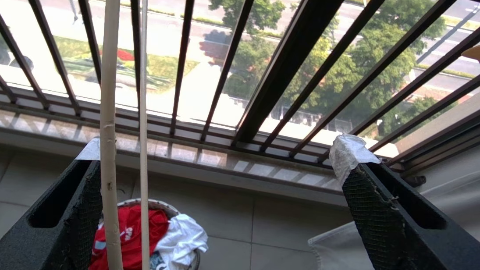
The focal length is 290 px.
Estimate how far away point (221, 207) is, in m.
1.367
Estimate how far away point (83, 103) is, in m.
1.125
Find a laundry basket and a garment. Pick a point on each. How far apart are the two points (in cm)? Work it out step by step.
Laundry basket: pixel (156, 204), depth ≈ 101.3 cm
Garment: pixel (185, 238), depth ≈ 94.5 cm
Offset in the image plane ≈ 14.6 cm
Depth offset = 101.3 − 94.5 = 6.8 cm
Total distance = √(offset in the image plane² + depth offset²) = √(14.6² + 6.8²) = 16.1 cm
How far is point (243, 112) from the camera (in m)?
1.071
